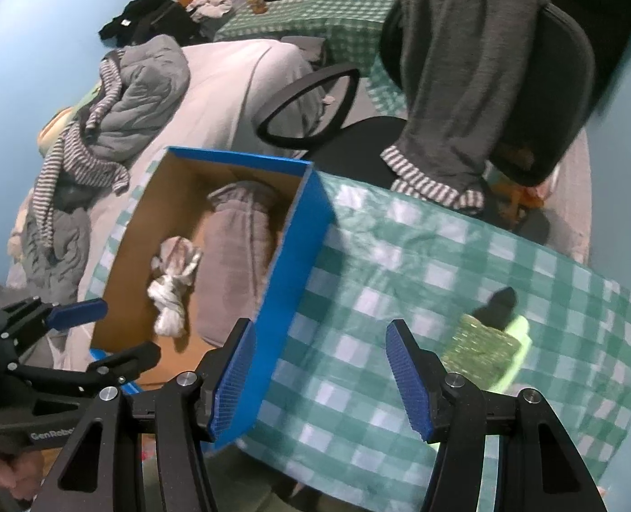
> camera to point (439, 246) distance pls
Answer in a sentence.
Point (439, 246) lies at roughly 313 millimetres from the camera.
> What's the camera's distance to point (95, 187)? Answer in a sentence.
Point (95, 187) appears at a camera distance of 918 millimetres.
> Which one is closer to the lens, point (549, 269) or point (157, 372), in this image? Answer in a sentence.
Between point (549, 269) and point (157, 372), the one closer to the camera is point (549, 269).
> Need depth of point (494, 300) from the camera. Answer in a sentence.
The z-distance from the camera to point (494, 300) is 254 millimetres.
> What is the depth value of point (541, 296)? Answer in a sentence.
Looking through the camera, point (541, 296) is about 261 millimetres away.
